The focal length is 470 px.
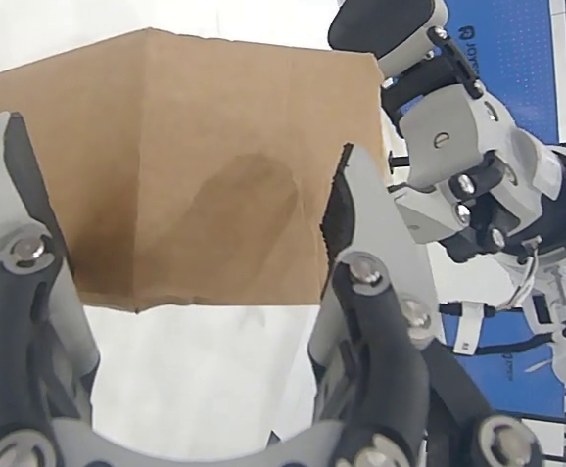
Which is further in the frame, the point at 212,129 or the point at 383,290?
the point at 212,129

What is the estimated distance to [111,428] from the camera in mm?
235

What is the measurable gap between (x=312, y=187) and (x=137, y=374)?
0.163 metres

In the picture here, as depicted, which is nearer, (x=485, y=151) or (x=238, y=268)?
(x=238, y=268)

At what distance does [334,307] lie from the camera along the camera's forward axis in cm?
9.5

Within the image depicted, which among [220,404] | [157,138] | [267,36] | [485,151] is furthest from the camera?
[267,36]

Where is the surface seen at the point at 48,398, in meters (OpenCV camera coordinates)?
(-0.034, 0.025, 0.068)

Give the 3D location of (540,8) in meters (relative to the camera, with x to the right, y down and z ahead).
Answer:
(1.432, -1.239, 2.630)

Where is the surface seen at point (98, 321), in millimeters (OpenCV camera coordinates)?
(-89, 43, 225)

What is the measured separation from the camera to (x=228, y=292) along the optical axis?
0.139 m

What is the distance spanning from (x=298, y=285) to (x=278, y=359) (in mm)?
298

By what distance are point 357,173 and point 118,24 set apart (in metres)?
0.175

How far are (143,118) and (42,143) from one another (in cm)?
3.8

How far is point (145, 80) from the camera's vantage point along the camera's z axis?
127 mm

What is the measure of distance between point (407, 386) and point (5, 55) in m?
0.180

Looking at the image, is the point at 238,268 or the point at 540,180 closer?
the point at 238,268

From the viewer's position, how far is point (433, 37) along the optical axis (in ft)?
0.774

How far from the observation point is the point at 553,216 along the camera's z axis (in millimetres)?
257

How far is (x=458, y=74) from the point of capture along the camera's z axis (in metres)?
0.241

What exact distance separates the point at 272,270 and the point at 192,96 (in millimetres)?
57

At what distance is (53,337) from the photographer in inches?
3.03

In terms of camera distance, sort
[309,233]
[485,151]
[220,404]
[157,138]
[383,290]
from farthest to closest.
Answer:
[220,404] > [485,151] > [309,233] > [157,138] > [383,290]

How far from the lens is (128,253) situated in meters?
0.128
